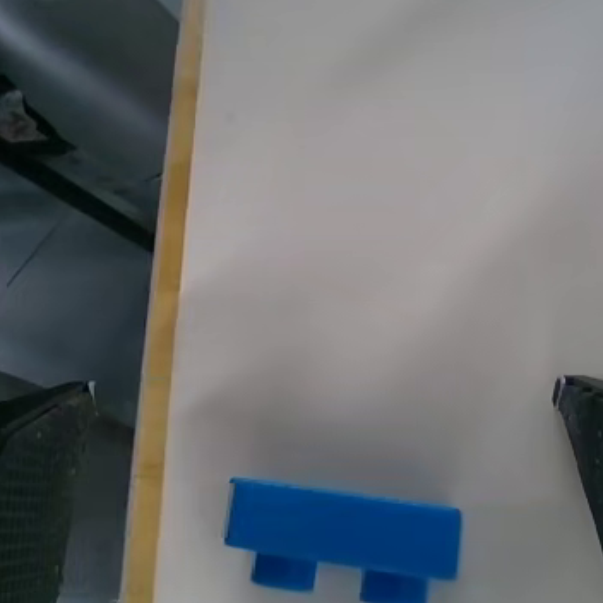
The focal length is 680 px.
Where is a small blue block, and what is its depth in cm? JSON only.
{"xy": [298, 526], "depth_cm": 8.9}
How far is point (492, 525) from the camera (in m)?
0.10
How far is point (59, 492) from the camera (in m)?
0.09
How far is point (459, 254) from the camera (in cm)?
11.2
